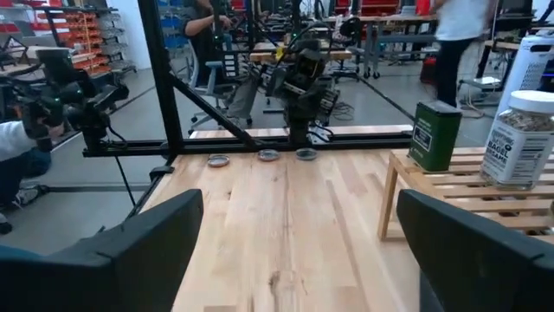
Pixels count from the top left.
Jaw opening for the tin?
2.2 in

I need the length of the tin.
3.6 in

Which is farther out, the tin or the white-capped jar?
the tin

